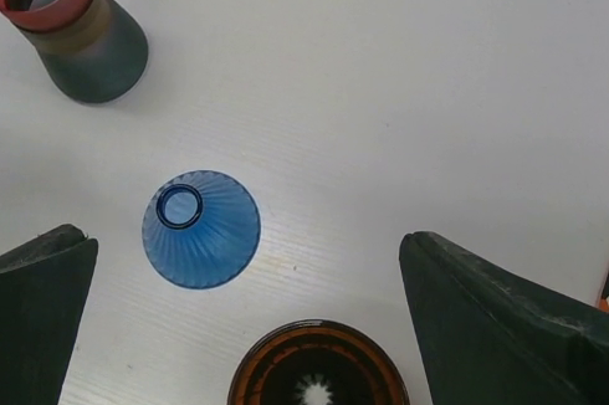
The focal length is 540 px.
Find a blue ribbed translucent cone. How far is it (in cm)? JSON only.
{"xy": [201, 246], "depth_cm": 39.1}
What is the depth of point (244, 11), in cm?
48.2
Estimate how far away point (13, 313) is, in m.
0.101
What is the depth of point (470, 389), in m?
0.104
